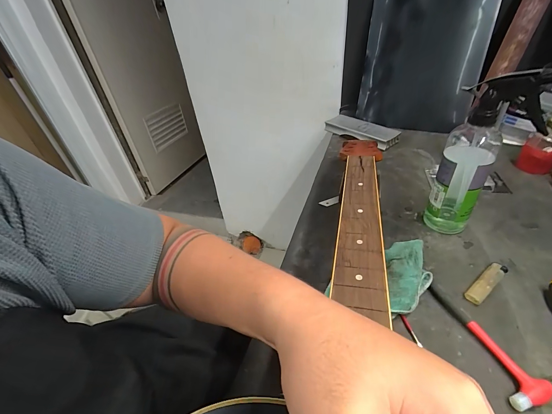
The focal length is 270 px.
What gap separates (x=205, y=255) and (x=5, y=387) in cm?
15.5

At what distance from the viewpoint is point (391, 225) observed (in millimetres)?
460

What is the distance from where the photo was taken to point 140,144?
1.605 meters

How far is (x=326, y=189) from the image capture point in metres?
0.551

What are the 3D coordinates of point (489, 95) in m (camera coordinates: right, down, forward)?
(0.271, -0.141, 0.328)

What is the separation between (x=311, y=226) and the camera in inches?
18.65

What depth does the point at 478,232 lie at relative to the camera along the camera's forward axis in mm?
425

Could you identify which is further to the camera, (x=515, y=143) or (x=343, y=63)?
(x=343, y=63)

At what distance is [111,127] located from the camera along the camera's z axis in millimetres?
1408

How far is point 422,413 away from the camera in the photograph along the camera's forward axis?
4.05 inches

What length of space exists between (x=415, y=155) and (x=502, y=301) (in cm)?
41.3

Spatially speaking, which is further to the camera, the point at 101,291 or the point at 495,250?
the point at 495,250

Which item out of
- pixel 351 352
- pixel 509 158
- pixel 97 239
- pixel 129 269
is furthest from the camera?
pixel 509 158

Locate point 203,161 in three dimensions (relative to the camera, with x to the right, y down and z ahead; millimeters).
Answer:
(-529, -334, 2019)

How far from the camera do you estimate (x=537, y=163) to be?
0.532 meters

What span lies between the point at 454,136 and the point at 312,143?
73.1 centimetres

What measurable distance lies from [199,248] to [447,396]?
247mm

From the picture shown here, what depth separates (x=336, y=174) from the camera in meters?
0.599

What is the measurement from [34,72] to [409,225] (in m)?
1.522

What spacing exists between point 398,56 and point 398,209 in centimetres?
48.6

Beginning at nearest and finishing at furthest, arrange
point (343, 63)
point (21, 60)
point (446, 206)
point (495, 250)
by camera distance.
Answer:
point (495, 250) < point (446, 206) < point (343, 63) < point (21, 60)

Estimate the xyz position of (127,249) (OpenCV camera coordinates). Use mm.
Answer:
(-151, 44, 283)

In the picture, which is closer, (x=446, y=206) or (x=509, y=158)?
(x=446, y=206)
